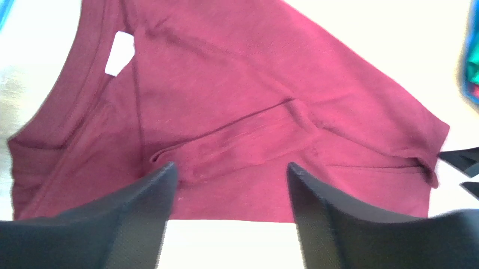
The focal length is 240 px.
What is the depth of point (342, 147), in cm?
34.0
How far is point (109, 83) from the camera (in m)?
0.192
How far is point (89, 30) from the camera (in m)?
0.182
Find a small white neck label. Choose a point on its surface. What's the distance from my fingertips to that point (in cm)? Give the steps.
Where the fingertips would meet: pixel (231, 168), depth: about 14.9 cm
Small white neck label: pixel (119, 53), depth: about 19.4 cm
Forward = object depth - fingertip depth = 19.4 - 14.9 = 4.5 cm
Right of the fingertips: about -9.1 cm
Down from the fingertips: about -8.7 cm
Straight-line distance = sqrt(forward^2 + right^2 + down^2) = sqrt(4.5^2 + (-9.1)^2 + (-8.7)^2) = 13.4 cm
